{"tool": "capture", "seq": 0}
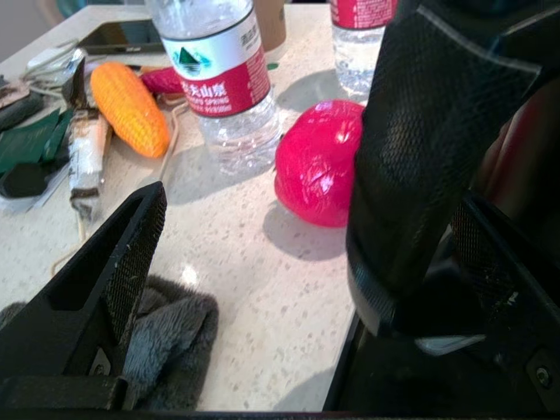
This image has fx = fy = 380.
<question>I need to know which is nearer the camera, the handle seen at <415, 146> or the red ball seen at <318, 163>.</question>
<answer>The handle is closest.</answer>
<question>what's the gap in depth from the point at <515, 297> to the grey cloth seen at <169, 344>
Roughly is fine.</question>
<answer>It's 104 mm deeper.</answer>
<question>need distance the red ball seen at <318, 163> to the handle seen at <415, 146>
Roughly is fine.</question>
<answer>Close to 138 mm.</answer>
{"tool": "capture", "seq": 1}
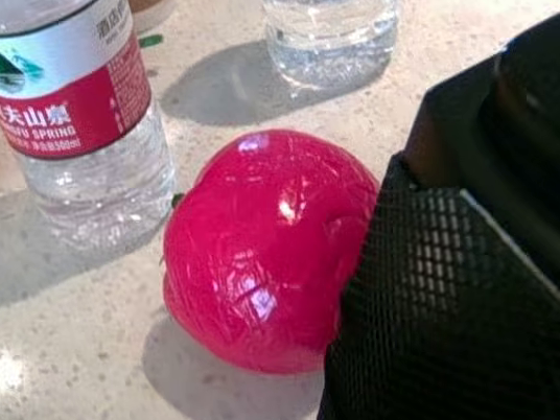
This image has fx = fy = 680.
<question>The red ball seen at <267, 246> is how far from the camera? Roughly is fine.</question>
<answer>I'd say 208 mm.</answer>
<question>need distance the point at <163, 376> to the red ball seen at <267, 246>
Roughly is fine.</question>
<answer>Just about 78 mm.</answer>
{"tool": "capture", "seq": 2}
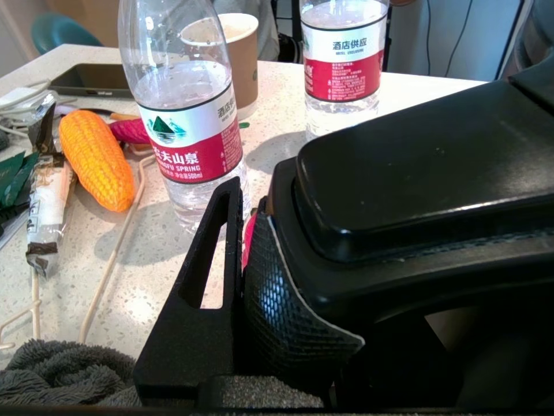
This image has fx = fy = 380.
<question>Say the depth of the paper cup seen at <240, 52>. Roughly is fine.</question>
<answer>Maybe 372 mm.</answer>
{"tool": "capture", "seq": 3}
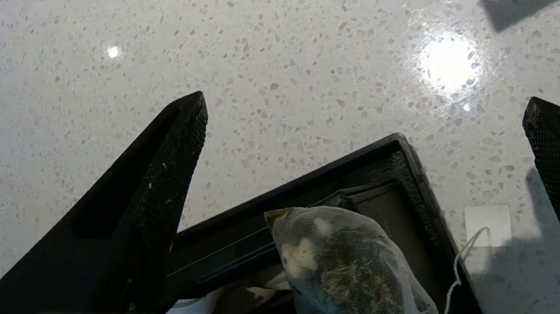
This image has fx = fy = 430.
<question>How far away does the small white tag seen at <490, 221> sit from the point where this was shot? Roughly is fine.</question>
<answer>I'd say 194 mm.</answer>
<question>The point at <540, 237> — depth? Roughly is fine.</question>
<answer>Close to 185 mm.</answer>
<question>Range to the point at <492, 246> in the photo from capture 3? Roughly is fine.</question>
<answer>That's 194 mm.</answer>
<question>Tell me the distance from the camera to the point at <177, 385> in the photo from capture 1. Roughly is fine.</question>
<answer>Estimated at 249 mm.</answer>
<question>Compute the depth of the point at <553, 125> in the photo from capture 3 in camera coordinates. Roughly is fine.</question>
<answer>99 mm or so.</answer>
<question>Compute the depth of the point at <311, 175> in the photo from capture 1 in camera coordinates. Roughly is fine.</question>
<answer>Around 219 mm.</answer>
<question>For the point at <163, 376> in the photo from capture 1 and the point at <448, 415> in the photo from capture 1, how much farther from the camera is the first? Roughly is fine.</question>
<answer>by 178 mm</answer>
